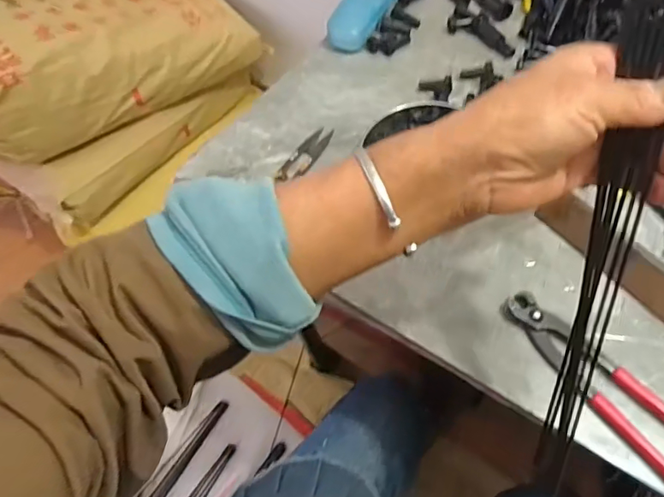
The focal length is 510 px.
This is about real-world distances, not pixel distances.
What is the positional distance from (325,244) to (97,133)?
42.87 inches

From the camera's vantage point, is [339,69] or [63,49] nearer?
[339,69]

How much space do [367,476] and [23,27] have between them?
3.432 feet

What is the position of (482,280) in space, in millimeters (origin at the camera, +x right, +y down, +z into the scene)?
(138, 29, 451)

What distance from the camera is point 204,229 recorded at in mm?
251

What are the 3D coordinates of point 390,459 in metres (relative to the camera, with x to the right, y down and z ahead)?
(0.072, 0.249, 0.606)

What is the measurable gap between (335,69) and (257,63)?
0.76 meters

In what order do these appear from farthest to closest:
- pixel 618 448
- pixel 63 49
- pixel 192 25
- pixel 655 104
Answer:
pixel 192 25 → pixel 63 49 → pixel 618 448 → pixel 655 104

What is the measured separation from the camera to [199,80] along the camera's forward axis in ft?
4.09

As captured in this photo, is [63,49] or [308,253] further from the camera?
[63,49]

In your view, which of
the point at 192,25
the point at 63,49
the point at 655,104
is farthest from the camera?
the point at 192,25

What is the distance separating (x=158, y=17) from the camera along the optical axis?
120.9 centimetres

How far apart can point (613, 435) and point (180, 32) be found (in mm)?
1186

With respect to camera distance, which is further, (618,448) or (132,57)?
(132,57)

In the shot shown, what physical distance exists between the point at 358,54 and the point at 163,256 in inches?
17.58

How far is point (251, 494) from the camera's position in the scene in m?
0.59

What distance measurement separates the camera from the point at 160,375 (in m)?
0.26

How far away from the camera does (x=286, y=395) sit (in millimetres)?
1199

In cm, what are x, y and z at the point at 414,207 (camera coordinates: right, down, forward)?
(4.0, -1.9, 23.8)

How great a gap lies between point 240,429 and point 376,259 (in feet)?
3.44

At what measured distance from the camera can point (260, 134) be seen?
0.57 metres

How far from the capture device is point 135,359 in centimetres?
24.9

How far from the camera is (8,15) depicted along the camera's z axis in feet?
3.60
